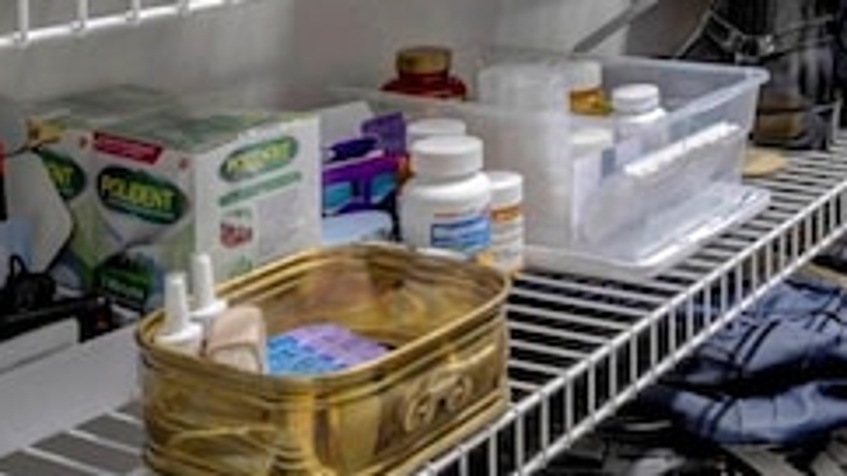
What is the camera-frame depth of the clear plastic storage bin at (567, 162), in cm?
132.8
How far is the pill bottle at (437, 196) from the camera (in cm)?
116.7
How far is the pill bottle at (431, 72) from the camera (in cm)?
140.8
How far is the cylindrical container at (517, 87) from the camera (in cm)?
137.7
